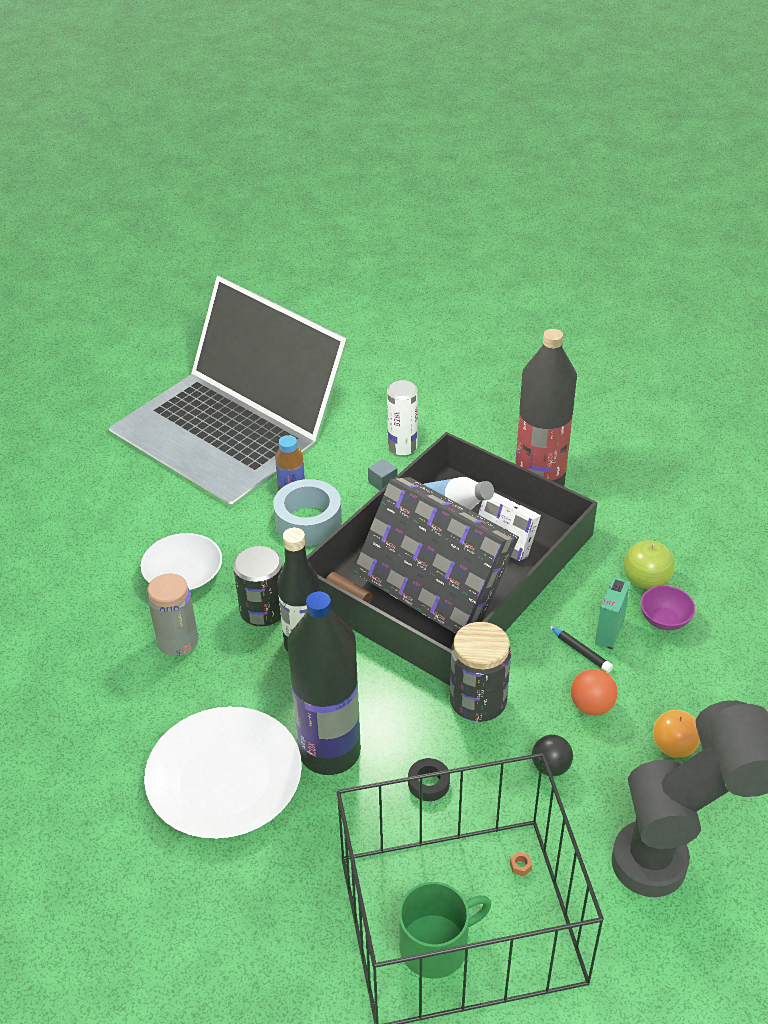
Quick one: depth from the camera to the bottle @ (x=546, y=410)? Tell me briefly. Roughly 6.5 feet from the viewpoint.
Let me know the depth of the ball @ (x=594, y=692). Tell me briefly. 5.7 feet, roughly.
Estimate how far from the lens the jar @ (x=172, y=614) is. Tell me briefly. Its depth is about 5.9 feet.
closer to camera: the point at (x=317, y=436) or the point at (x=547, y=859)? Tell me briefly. The point at (x=547, y=859) is in front.
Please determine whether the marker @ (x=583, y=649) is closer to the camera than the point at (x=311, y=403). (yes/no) yes
